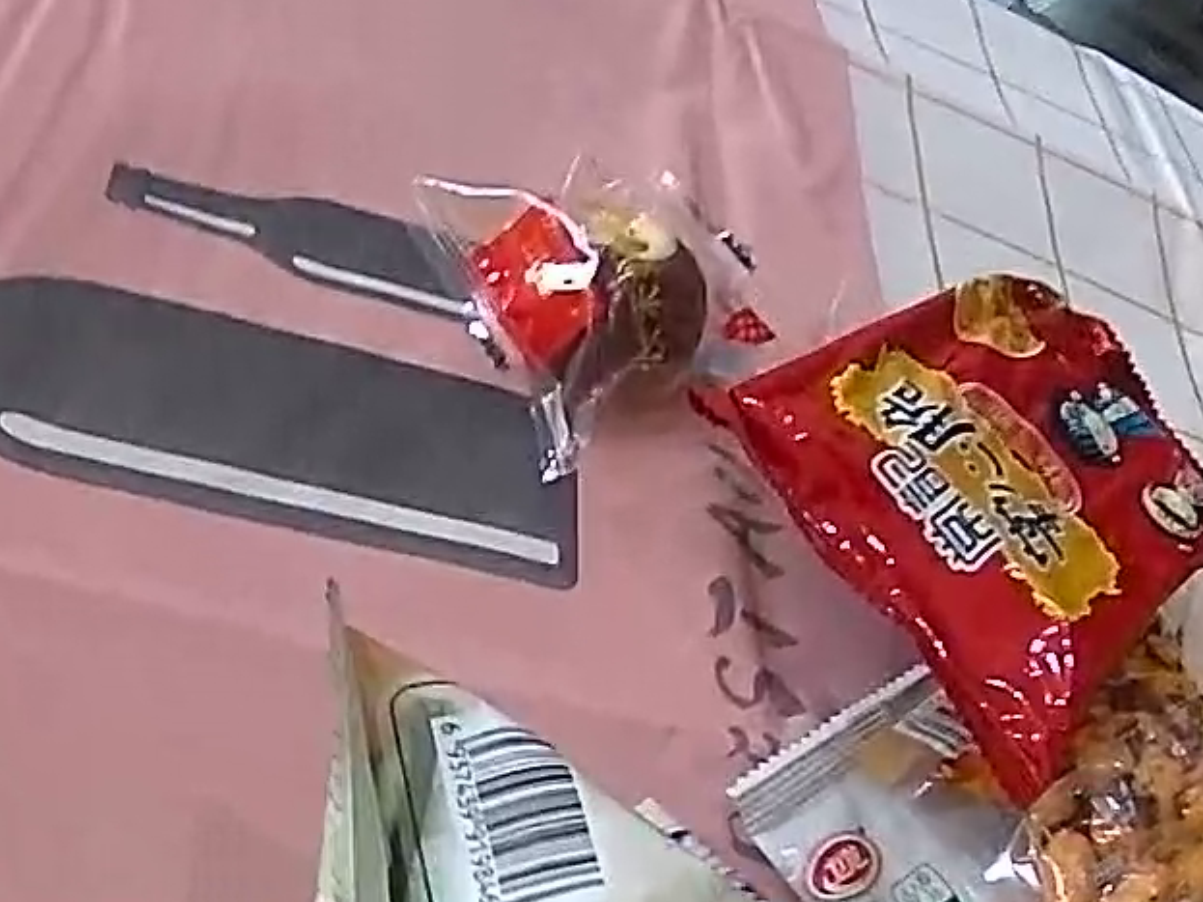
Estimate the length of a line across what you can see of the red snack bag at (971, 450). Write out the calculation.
Physical size ≈ 7.9 cm
Edge pixels: (873, 323), (1127, 651)
Size in the image = √((1127 − 873)² + (651 − 323)²) = 415 px
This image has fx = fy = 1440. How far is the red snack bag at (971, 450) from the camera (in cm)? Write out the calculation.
Distance = focal length × physical size ÷ size in the image = 1440 × 7.9 ÷ 415 = 27.4 cm
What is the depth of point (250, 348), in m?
0.252
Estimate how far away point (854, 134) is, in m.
0.375
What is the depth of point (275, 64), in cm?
29.3
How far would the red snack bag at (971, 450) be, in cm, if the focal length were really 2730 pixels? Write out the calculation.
Distance = focal length × physical size ÷ size in the image = 2730 × 7.9 ÷ 415 = 52.0 cm
